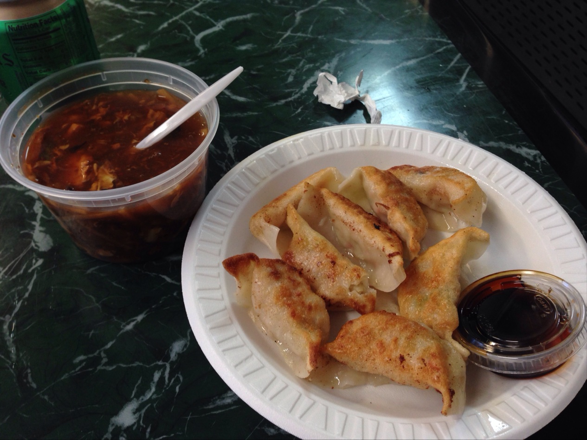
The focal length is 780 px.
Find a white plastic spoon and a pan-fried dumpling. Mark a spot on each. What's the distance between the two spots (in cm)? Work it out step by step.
White plastic spoon: at (189, 110), depth ≈ 44.1 cm
Pan-fried dumpling: at (403, 355), depth ≈ 39.6 cm
Offset across the image ≈ 17.4 cm
Depth offset = 44.1 - 39.6 = 4.5 cm
Total distance = √(offset across the image² + depth offset²) = √(17.4² + 4.5²) = 18.0 cm
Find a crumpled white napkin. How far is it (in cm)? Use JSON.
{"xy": [344, 94], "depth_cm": 56.5}
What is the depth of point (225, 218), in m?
0.460
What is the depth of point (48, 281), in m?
0.456
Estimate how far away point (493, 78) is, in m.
0.605
